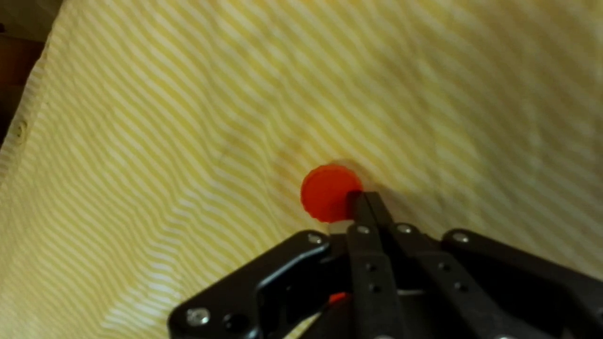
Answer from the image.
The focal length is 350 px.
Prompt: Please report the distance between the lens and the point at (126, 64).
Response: ~21 cm

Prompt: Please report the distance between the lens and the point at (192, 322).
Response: ~8 cm

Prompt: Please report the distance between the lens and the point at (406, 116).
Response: ~16 cm

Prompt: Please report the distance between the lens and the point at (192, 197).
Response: ~21 cm

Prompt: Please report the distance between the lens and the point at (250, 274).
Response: ~10 cm

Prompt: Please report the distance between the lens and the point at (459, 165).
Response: ~16 cm

